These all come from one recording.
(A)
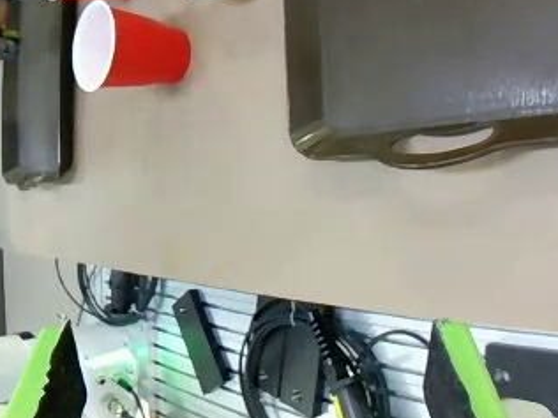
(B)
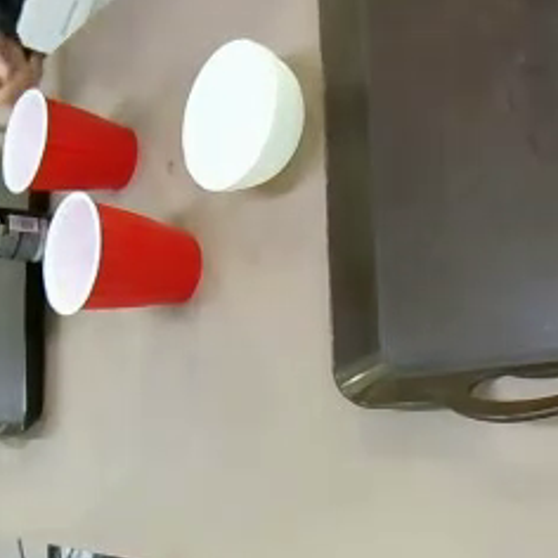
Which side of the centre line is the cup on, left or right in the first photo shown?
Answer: Left.
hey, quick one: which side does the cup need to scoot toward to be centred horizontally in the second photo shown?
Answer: Right.
